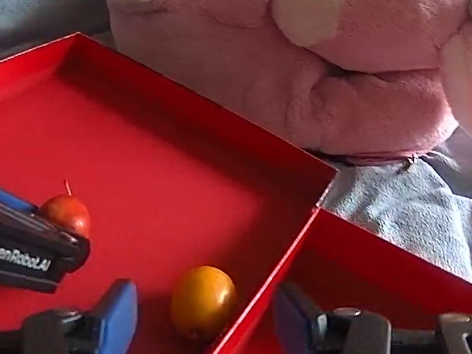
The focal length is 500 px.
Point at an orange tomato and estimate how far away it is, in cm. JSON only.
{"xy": [205, 296], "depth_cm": 22.9}
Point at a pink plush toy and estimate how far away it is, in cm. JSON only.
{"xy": [340, 33], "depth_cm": 37.5}
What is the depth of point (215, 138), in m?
0.365
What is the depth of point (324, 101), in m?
0.419
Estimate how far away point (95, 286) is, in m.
0.250
